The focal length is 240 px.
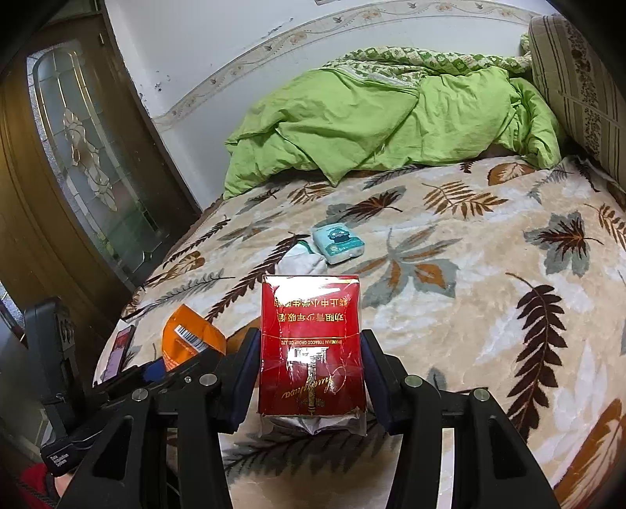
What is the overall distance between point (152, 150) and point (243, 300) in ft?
3.485

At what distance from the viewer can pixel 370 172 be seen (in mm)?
558

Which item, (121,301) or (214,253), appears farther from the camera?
(121,301)

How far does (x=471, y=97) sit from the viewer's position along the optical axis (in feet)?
1.203

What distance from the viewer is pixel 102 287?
67.0 centimetres

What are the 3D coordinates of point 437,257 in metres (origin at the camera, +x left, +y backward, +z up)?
(-0.158, -0.265, 0.015)

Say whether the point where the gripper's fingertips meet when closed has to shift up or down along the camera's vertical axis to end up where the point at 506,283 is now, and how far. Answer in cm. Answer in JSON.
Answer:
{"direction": "up", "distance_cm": 2.2}

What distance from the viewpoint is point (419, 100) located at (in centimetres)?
45.8

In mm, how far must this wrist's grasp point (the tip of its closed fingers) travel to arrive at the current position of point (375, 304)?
141

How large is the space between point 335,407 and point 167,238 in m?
1.142

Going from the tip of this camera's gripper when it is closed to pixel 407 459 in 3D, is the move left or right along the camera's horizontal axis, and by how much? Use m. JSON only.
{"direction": "right", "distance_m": 0.024}

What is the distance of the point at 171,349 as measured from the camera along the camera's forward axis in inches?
5.98

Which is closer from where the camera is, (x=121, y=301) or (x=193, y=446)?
(x=193, y=446)

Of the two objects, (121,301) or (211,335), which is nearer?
(211,335)

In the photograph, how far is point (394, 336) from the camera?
8.26 inches

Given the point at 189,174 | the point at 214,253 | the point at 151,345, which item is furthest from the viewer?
the point at 189,174

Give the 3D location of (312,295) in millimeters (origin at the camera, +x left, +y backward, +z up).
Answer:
(-1, -115, -12)

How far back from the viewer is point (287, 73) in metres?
0.699

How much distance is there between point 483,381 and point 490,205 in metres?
0.290

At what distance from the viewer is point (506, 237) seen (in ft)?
0.770

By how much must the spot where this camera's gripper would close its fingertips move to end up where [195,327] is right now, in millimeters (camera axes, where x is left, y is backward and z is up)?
(85, -32, -6)

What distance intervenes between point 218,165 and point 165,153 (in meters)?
0.302

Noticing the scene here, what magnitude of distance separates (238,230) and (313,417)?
0.514m

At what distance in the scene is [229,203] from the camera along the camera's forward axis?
0.756 meters

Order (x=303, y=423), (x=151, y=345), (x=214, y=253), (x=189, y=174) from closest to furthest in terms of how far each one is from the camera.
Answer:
(x=303, y=423) < (x=151, y=345) < (x=214, y=253) < (x=189, y=174)

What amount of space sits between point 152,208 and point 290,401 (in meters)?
1.140

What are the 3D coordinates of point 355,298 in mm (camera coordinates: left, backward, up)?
(-23, -114, -14)
